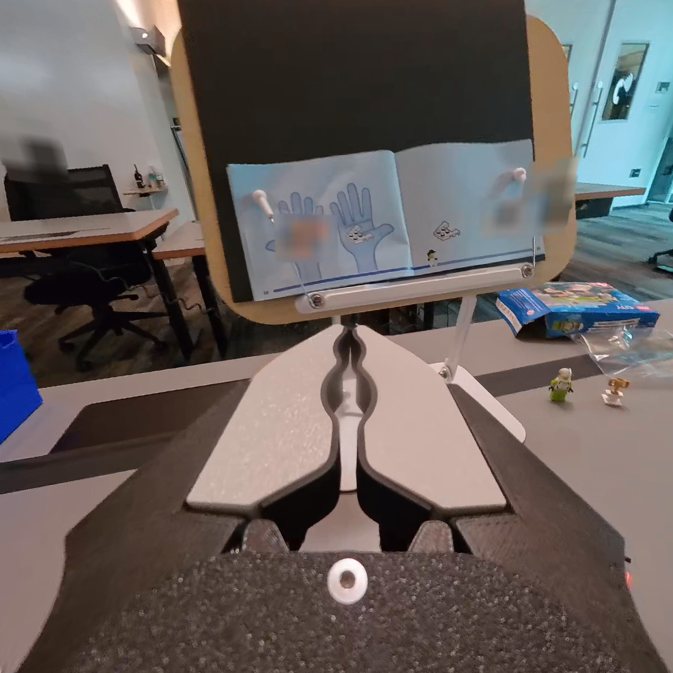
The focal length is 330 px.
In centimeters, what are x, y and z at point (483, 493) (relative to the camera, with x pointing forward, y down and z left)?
(6.3, 3.2, -3.0)

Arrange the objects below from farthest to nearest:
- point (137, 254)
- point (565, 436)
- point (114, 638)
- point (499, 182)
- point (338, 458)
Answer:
point (137, 254) > point (565, 436) > point (499, 182) > point (338, 458) > point (114, 638)

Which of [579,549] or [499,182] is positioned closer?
[579,549]

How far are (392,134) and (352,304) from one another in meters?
0.145

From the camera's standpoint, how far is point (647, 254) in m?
3.049

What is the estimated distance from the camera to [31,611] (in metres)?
0.238

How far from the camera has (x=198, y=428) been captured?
8.0 cm

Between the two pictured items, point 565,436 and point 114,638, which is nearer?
point 114,638

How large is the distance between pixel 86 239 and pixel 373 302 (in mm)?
1535

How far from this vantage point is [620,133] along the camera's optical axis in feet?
14.713

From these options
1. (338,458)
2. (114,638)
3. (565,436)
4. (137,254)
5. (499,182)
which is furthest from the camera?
(137,254)

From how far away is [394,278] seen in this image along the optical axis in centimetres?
28.3

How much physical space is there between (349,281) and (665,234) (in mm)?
5083

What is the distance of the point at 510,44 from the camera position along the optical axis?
0.296 m

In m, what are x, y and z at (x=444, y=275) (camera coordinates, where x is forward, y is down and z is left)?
(0.295, -0.053, -0.098)

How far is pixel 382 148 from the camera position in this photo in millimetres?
279

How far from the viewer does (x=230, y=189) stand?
264mm

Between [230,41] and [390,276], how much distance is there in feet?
0.681

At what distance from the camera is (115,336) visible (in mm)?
2309

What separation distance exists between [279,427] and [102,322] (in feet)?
7.892

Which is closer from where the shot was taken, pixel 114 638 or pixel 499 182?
pixel 114 638

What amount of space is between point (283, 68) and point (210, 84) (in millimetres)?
56

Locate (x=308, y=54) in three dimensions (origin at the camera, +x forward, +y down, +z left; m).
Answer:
(0.269, -0.216, 0.020)
